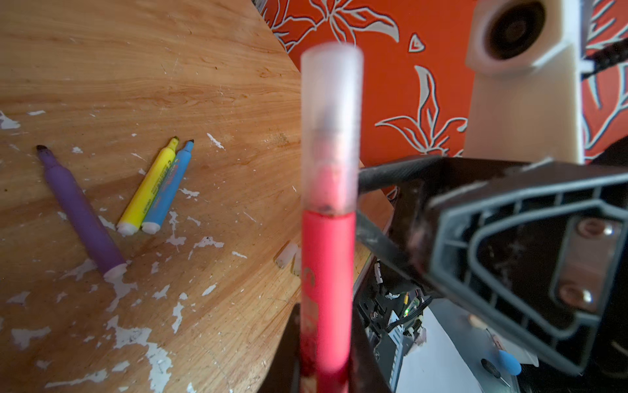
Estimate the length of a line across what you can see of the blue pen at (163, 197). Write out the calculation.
Actual size ≈ 11.9 cm
Edge pixels: (147, 232), (192, 139)
Size in the image = sqrt((192 - 147)^2 + (232 - 139)^2) = 103 px
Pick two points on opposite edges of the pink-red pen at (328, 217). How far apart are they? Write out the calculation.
Actual size ≈ 1.3 cm
Edge pixels: (302, 217), (355, 217)
Size in the image = 355 - 302 = 53 px
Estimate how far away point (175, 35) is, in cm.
36.5
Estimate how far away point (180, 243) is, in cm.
22.7
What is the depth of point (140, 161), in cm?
23.9
